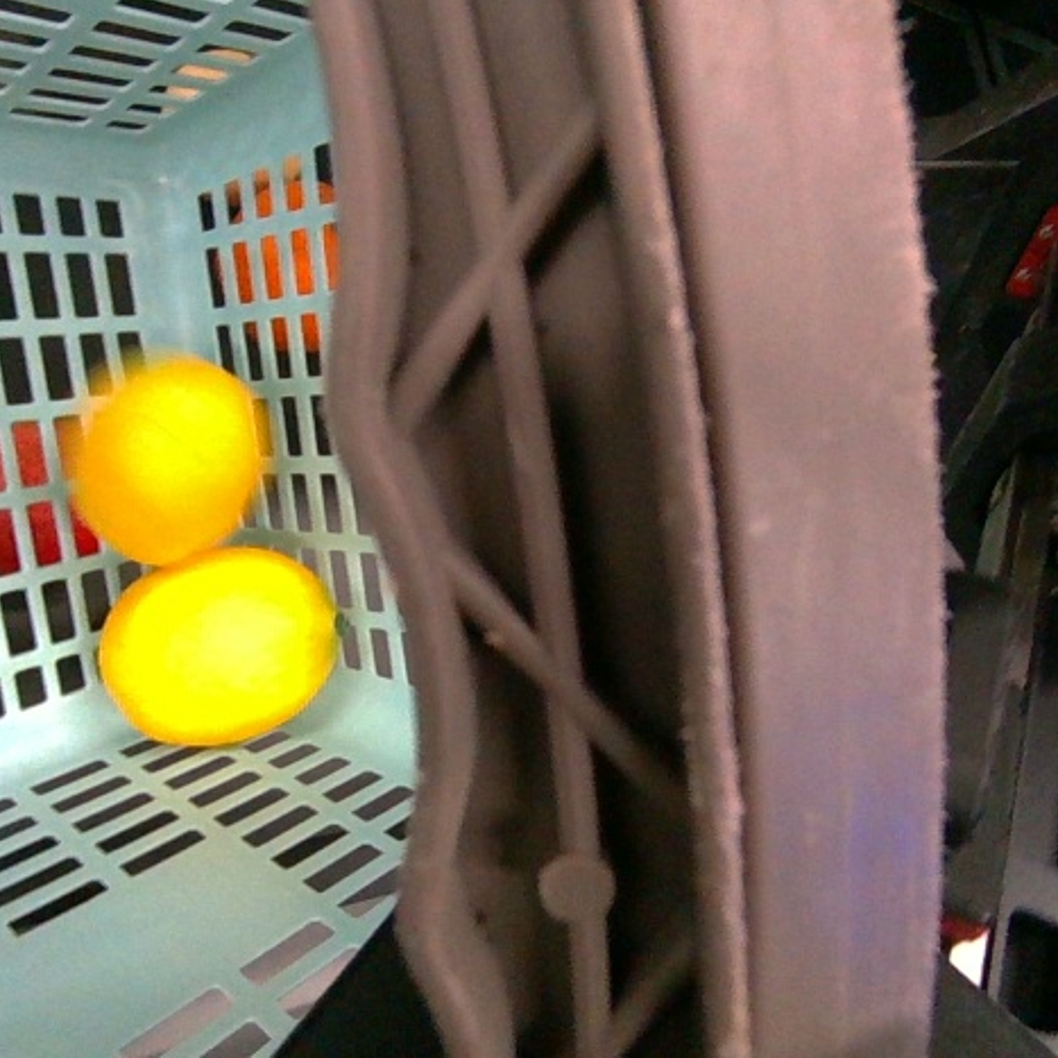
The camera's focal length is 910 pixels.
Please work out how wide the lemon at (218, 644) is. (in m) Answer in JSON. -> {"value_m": 0.074}
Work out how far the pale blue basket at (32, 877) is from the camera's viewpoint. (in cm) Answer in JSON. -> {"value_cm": 25.2}
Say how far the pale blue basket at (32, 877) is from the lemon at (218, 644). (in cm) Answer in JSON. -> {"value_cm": 8.1}
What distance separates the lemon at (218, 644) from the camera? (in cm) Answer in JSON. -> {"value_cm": 28.3}
